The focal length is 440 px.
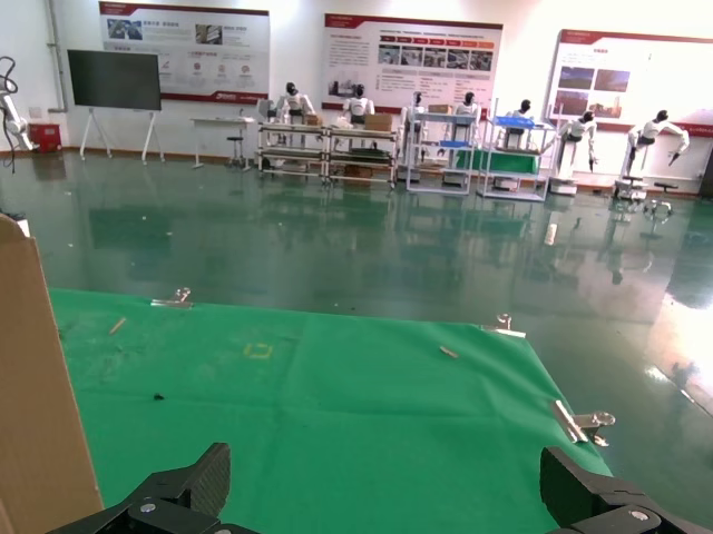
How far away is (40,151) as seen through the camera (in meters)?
5.903

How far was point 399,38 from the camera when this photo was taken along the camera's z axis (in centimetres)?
514.8

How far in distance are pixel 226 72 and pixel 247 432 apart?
5.933 m

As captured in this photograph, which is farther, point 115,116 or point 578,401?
point 115,116

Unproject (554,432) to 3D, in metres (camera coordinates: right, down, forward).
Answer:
(0.234, 0.195, 0.519)

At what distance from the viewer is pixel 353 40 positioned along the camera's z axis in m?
5.225

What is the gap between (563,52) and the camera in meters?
4.932

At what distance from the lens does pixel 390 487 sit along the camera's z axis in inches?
16.78

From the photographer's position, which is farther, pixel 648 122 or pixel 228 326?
pixel 648 122

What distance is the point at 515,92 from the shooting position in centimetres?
515.2

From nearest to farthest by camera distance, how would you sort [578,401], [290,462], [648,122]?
[290,462]
[578,401]
[648,122]

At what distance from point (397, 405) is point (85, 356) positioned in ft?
1.426

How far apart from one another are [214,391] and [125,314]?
0.938 feet

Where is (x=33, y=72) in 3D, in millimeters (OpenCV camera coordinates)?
(-4195, -2549, 5572)

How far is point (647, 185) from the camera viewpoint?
523.4 centimetres

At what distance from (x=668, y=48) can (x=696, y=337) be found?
4.197m

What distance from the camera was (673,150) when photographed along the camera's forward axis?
16.681 ft
